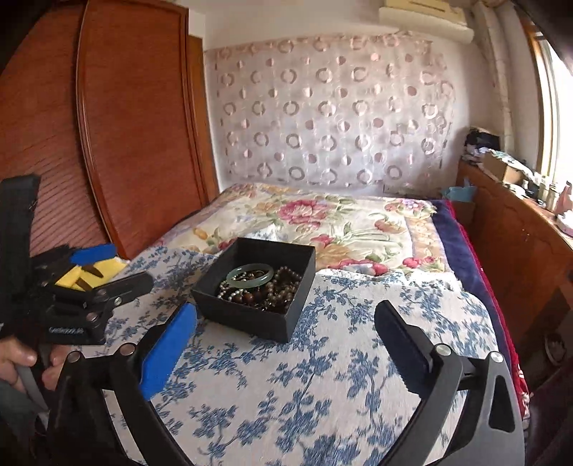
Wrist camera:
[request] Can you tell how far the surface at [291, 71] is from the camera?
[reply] ~60.8 inches.
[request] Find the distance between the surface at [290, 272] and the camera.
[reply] ~13.0 inches.
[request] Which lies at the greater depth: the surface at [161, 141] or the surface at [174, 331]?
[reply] The surface at [161, 141].
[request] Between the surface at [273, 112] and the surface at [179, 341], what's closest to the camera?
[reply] The surface at [179, 341].
